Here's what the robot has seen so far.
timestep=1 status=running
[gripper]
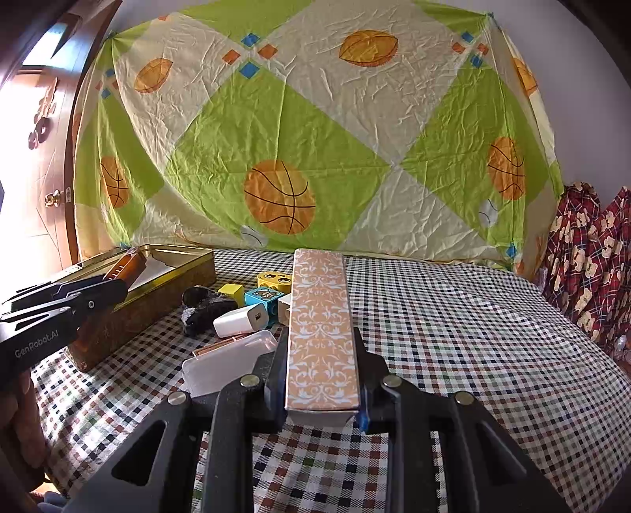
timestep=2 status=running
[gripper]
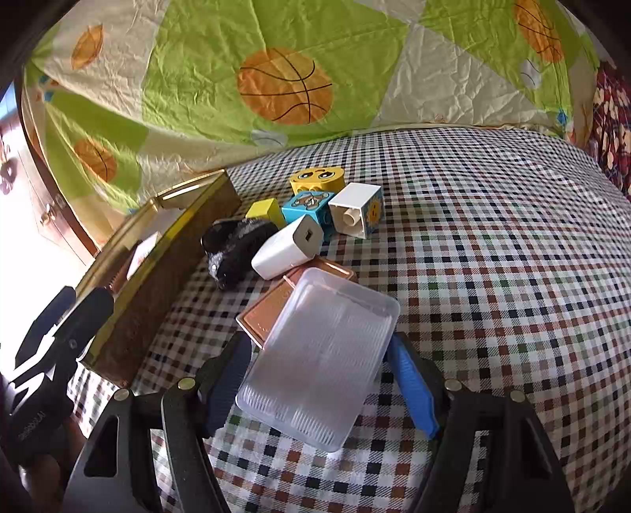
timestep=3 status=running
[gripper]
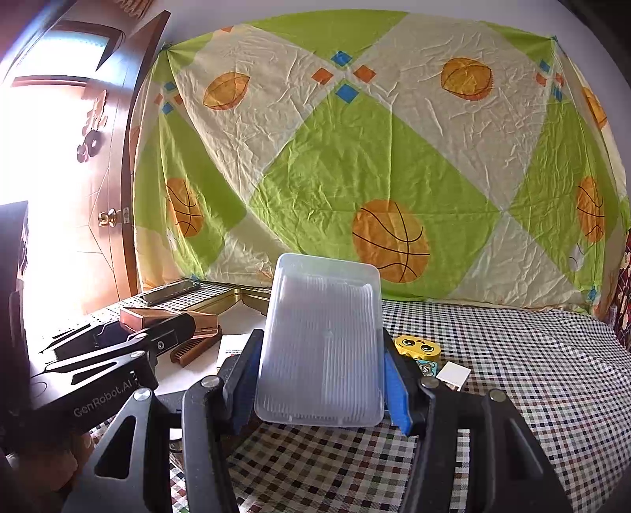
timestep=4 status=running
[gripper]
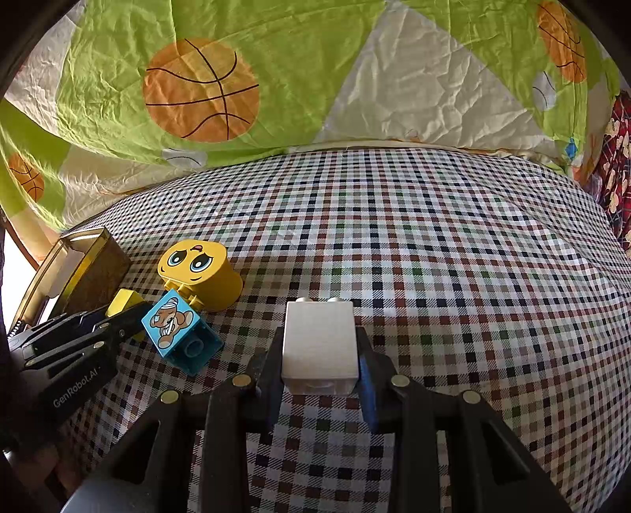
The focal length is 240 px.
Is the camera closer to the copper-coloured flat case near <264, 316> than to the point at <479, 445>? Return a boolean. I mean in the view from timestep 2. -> False
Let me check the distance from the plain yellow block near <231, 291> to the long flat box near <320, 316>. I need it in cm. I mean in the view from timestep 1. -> 22.0 centimetres
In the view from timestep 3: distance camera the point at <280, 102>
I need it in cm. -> 42.7 centimetres
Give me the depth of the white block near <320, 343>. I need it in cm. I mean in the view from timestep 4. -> 9.8 centimetres
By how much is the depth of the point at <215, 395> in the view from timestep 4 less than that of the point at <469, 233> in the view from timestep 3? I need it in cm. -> 33.2 centimetres
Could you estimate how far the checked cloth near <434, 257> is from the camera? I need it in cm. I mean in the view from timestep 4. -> 16.1 centimetres
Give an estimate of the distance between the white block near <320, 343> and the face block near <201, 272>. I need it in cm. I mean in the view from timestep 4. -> 8.8 centimetres
